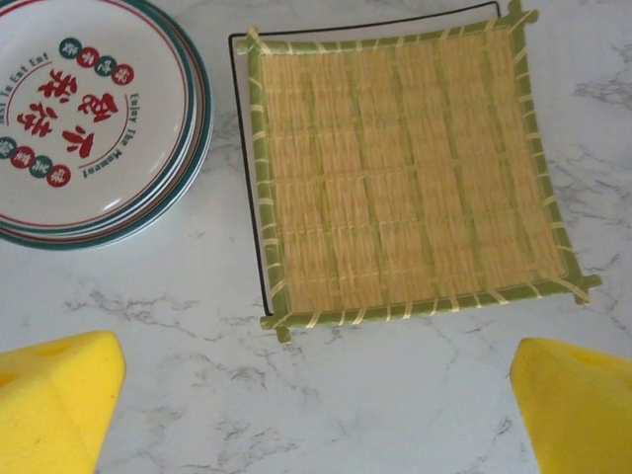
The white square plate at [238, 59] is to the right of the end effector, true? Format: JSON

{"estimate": false}

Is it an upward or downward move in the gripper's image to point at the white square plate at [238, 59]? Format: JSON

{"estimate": "up"}

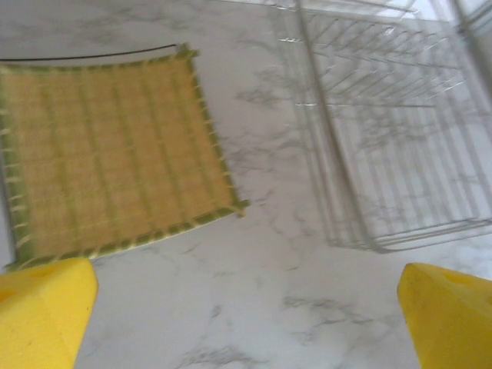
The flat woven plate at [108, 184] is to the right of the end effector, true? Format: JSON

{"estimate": false}

